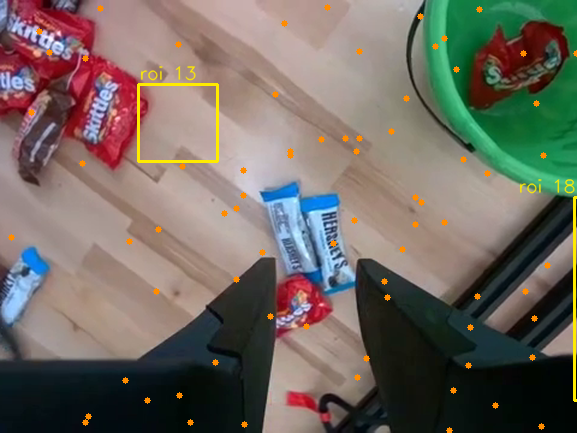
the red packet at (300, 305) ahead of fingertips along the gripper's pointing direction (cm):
19.6
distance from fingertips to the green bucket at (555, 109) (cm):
28.8
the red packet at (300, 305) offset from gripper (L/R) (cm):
0.1 left
